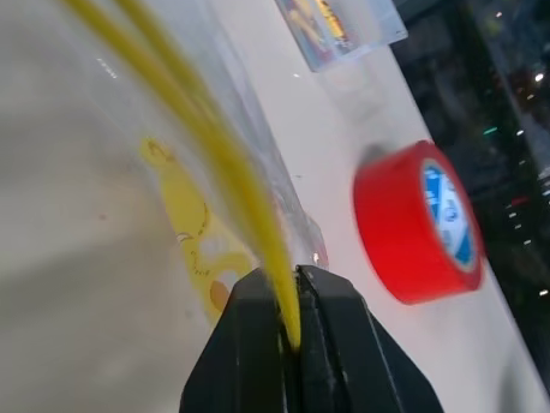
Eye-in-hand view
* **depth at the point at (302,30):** 33.3 cm.
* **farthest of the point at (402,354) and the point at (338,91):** The point at (338,91).
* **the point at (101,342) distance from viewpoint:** 13.9 cm.
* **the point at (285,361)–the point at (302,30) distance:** 30.2 cm.
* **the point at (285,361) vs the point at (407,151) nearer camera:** The point at (285,361).
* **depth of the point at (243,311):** 7.2 cm.
